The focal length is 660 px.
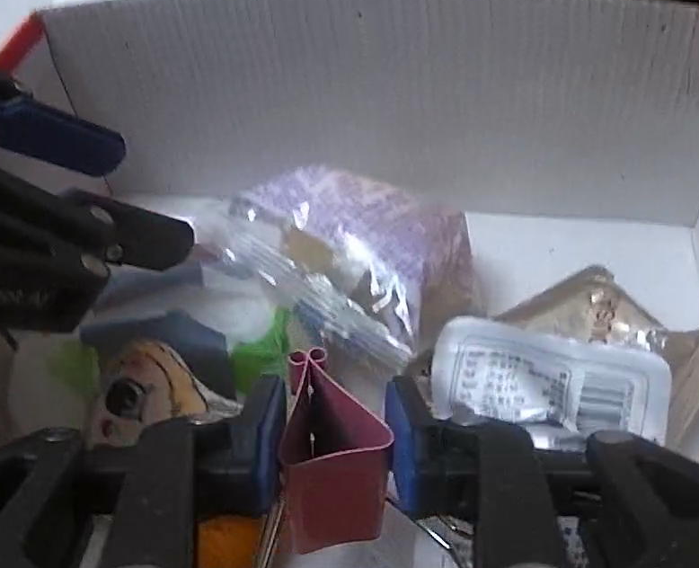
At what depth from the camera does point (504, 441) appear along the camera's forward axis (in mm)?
91

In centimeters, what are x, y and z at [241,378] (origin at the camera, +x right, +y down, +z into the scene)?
(-3.2, 2.8, 19.7)

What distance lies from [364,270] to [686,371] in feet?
0.348

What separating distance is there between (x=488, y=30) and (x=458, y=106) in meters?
0.035

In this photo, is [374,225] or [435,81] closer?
[374,225]

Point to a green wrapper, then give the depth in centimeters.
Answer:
(261, 343), 20.4 centimeters

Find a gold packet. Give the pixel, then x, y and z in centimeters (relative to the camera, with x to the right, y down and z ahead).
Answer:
(612, 316), at (8.0, 1.1, 19.3)

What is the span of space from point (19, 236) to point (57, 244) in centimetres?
1.2

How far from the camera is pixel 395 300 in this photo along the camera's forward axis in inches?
7.34

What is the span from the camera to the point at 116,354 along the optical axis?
0.620ft

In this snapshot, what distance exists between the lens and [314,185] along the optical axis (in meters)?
0.205

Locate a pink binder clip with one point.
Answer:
[330, 465]

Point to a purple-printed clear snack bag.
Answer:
[352, 239]

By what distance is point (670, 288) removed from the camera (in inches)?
9.87

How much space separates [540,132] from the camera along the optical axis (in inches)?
9.56

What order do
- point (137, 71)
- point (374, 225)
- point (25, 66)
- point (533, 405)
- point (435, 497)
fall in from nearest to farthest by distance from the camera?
1. point (435, 497)
2. point (533, 405)
3. point (374, 225)
4. point (25, 66)
5. point (137, 71)

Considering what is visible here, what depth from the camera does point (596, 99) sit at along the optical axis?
0.741 ft

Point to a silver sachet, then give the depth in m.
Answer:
[549, 385], 0.180 m

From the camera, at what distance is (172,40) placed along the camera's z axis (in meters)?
0.235

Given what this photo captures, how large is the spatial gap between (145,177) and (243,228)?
109 mm

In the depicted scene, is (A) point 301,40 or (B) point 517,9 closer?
(B) point 517,9

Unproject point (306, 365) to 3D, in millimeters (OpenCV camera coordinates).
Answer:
(-9, 17, 138)
